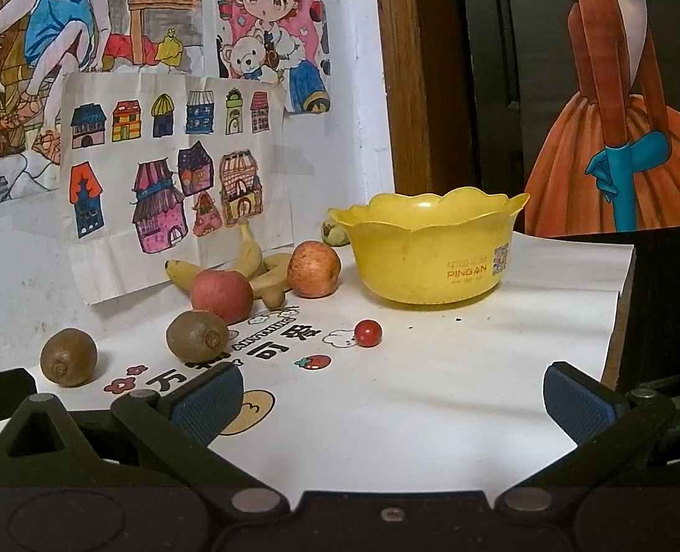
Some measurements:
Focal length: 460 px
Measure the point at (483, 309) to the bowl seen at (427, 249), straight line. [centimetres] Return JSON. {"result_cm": 9.2}
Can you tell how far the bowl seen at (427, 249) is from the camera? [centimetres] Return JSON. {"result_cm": 43.0}
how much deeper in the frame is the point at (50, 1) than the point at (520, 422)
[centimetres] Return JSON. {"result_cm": 9.5}
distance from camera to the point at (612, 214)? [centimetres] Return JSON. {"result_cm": 97.7}
